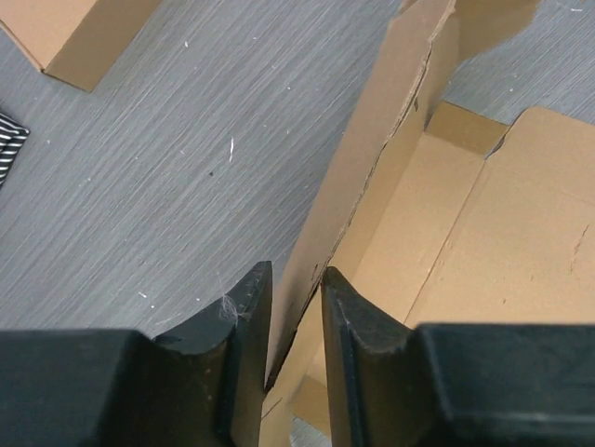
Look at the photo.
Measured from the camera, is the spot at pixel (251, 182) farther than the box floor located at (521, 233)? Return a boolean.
True
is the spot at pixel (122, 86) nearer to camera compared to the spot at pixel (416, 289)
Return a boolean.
False
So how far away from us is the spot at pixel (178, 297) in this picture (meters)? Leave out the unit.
0.388
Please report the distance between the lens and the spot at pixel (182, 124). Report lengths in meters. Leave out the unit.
0.381
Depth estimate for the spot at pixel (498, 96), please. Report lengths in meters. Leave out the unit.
0.313
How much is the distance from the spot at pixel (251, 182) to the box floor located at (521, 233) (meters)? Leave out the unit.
0.249
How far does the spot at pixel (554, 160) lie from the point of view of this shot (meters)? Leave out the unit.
0.302
